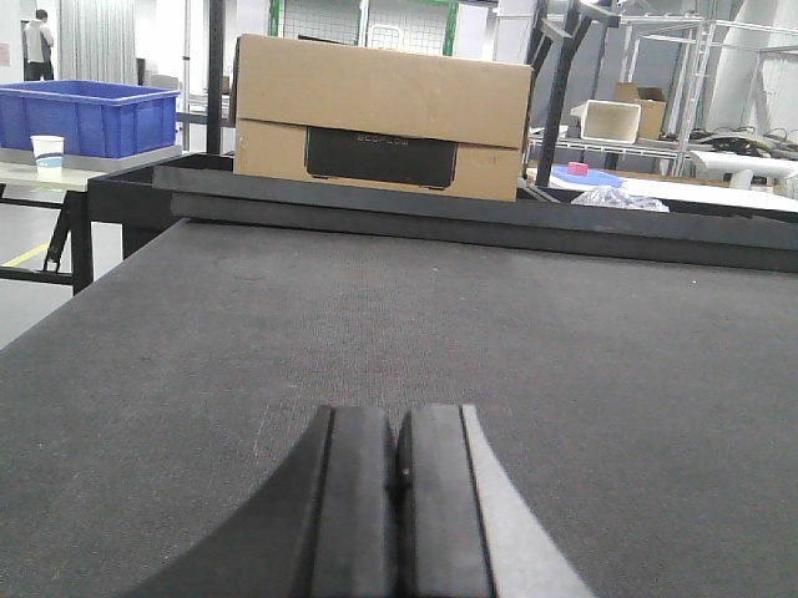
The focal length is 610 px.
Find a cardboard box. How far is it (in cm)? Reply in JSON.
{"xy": [342, 115], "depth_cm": 96.3}
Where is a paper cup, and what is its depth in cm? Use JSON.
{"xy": [48, 146], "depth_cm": 141.6}
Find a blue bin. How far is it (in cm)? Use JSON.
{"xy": [104, 118], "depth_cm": 148.7}
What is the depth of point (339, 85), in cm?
95.3
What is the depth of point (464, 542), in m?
0.079
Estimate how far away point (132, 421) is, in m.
0.428
